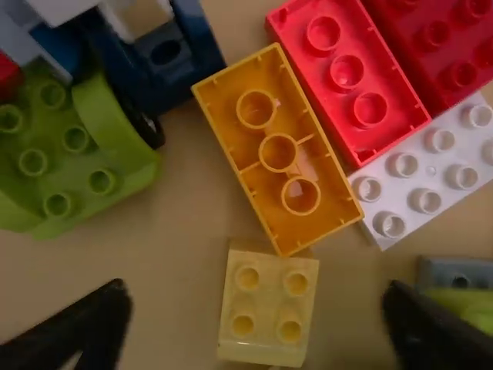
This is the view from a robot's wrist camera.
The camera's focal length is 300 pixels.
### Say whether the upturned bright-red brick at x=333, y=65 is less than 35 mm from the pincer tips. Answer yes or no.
No

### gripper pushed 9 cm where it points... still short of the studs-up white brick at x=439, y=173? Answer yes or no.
No

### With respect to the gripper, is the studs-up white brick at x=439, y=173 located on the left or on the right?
For the studs-up white brick at x=439, y=173, it's right.

